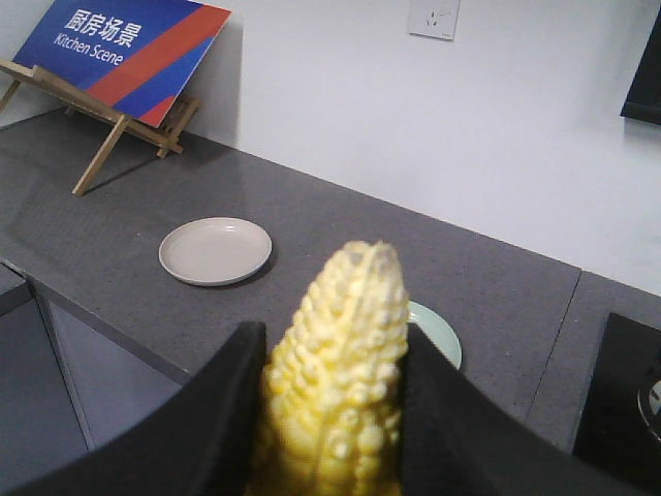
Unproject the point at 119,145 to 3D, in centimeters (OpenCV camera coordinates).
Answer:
(-54.1, -22.2, 130.5)

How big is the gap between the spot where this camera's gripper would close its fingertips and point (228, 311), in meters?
0.735

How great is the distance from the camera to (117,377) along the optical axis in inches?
34.74

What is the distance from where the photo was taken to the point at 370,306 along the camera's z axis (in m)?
0.098

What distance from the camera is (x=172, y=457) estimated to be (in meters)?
0.065

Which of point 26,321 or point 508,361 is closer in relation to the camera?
point 508,361

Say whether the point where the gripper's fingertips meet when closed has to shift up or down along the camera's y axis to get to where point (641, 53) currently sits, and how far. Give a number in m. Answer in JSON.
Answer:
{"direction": "up", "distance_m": 0.300}

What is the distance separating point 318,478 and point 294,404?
1.3cm

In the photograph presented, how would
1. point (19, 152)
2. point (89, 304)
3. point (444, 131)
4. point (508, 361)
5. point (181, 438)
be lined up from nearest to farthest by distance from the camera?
point (181, 438) < point (508, 361) < point (89, 304) < point (444, 131) < point (19, 152)

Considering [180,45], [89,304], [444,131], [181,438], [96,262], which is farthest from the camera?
[180,45]

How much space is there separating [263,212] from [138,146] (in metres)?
0.448

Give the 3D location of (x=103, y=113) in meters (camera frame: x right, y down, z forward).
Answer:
(-0.488, -0.255, 1.098)

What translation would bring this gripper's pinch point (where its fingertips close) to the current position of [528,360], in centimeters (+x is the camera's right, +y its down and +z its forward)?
(29.4, 16.2, 65.3)

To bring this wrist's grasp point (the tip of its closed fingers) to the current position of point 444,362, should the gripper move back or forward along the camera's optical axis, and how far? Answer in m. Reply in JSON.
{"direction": "back", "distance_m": 0.028}

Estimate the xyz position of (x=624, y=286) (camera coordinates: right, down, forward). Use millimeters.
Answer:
(529, 98, 936)

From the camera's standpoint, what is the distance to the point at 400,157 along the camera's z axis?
1.081 meters

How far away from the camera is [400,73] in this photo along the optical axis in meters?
0.996

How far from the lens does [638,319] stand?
86.2cm

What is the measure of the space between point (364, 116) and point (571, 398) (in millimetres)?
657

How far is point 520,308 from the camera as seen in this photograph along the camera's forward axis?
870 mm

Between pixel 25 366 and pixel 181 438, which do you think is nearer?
pixel 181 438

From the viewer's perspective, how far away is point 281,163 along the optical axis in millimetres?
1274

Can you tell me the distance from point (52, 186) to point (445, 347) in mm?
903

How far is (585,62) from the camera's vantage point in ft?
2.689

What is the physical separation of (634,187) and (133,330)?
2.769 feet

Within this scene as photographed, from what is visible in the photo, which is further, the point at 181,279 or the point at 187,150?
the point at 187,150

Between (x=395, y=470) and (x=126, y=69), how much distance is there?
1214mm
